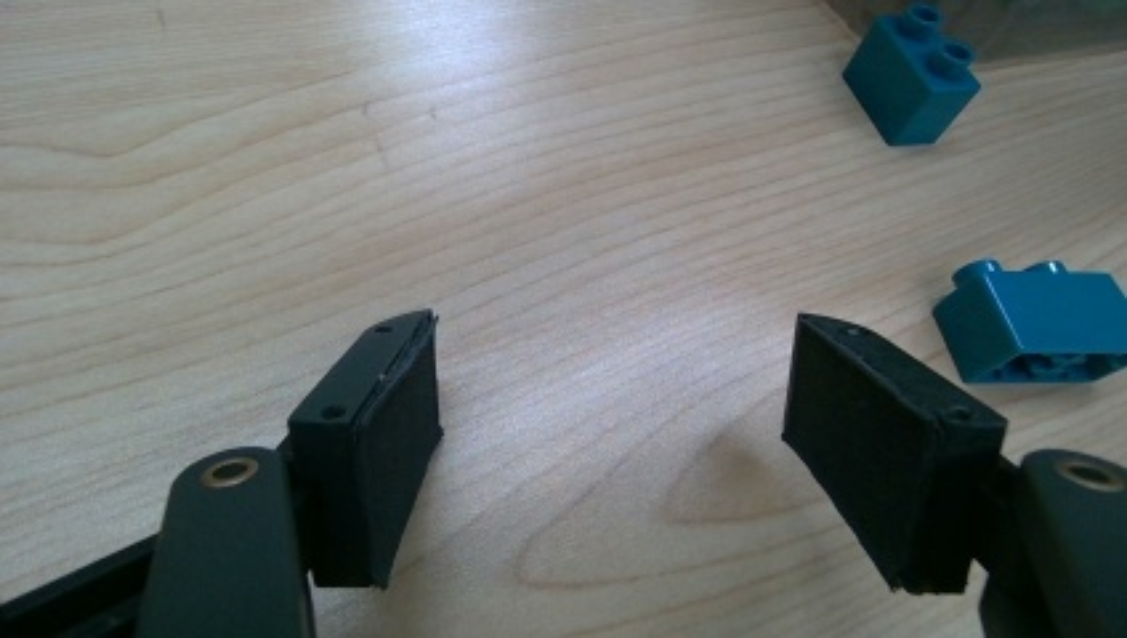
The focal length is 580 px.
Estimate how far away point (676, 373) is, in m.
0.12
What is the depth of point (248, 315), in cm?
11.3
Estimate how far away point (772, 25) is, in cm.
18.5
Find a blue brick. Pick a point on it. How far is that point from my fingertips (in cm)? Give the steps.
Where the fingertips would meet: at (616, 351), depth ≈ 11.2 cm
Blue brick: at (910, 78), depth ≈ 15.1 cm
Forward = object depth - fingertip depth = 15.1 - 11.2 = 3.9 cm
Right of the fingertips ≈ 8.2 cm
Down from the fingertips ≈ -7.0 cm
Straight-line distance = sqrt(forward^2 + right^2 + down^2) = sqrt(3.9^2 + 8.2^2 + (-7.0)^2) = 11.5 cm
